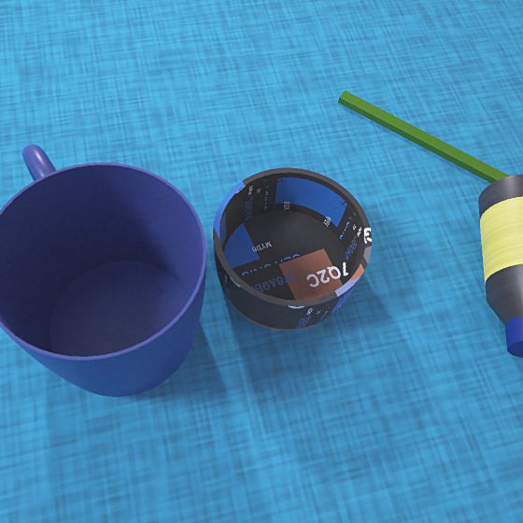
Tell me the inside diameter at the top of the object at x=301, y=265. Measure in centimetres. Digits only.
7.6
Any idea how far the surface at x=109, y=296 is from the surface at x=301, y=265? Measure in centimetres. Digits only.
10.8
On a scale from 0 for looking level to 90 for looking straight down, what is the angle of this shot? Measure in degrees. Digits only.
62
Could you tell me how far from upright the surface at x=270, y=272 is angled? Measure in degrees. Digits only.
90
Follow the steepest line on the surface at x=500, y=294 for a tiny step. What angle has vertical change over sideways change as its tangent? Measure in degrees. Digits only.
77
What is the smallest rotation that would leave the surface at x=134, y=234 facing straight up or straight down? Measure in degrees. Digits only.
84
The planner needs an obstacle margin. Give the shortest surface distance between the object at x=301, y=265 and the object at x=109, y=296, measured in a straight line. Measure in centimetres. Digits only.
1.1
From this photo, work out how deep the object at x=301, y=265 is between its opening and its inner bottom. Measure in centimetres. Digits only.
3.5
